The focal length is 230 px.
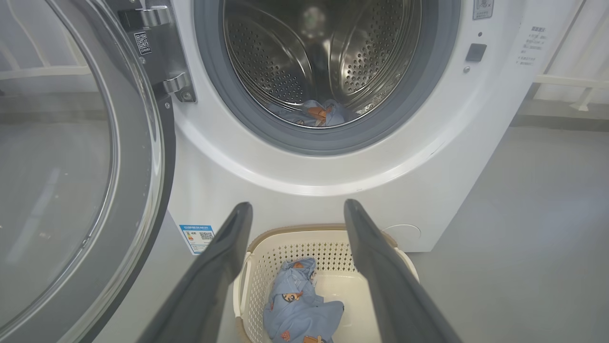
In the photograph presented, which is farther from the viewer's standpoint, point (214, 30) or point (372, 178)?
point (372, 178)

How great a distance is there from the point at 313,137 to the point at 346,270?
0.311 m

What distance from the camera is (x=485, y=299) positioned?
0.468 metres

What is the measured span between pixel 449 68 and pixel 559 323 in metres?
0.536

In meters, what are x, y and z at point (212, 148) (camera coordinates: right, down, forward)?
(-0.153, -0.031, 0.396)

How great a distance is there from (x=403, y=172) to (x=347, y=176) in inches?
3.70

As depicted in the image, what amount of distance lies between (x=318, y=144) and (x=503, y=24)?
281mm

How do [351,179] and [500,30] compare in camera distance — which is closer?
[500,30]

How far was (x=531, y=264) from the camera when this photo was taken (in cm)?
52.2

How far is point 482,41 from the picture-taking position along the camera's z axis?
28.3 centimetres

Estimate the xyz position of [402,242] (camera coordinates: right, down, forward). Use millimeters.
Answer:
(214, 164, 510)

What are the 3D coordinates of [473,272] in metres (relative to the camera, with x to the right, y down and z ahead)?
(0.376, 0.234, 0.515)

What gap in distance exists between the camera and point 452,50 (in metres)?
0.297

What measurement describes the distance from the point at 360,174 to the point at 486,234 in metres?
0.433

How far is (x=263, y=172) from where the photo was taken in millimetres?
424

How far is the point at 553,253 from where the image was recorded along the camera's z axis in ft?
1.767

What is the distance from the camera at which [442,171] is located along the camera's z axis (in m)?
0.390

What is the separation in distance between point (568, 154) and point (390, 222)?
0.942m

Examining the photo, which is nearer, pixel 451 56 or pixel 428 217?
pixel 451 56

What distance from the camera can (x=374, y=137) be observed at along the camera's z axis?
1.241 feet

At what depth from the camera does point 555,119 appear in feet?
3.311
